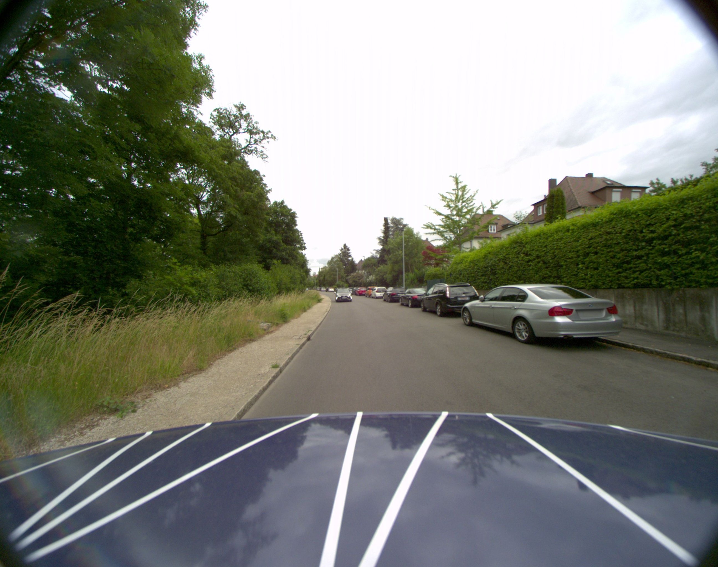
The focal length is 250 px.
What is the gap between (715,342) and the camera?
5134 millimetres

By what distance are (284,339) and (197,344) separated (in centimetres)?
286

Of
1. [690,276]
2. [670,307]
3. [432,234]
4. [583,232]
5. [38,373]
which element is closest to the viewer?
[38,373]

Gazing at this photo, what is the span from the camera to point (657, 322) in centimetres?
612

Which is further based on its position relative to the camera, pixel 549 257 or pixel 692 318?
pixel 549 257

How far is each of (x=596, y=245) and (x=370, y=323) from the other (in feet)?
26.6

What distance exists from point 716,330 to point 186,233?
1483 centimetres

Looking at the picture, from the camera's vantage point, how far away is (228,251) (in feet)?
53.6

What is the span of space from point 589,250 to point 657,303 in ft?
10.6

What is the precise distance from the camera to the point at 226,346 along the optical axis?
5.82m

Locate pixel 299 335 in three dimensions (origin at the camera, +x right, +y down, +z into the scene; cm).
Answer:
(-205, 166, 847)

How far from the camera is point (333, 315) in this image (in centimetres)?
1515

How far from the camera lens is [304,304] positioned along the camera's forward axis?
1542 cm

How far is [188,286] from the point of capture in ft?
25.1

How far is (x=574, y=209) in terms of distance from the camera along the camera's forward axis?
24216 millimetres

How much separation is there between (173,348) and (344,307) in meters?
16.2

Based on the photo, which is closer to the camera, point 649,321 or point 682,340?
point 682,340

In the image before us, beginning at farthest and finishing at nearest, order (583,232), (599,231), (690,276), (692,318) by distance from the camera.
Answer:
(583,232), (599,231), (690,276), (692,318)

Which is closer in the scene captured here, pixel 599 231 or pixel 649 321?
pixel 649 321

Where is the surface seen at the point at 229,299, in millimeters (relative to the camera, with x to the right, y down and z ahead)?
(-5328, 523, 10263)

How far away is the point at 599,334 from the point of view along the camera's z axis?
5.09 m

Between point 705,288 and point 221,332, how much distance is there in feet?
34.9

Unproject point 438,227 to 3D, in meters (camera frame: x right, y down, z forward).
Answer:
(10.08, -7.55, 32.41)
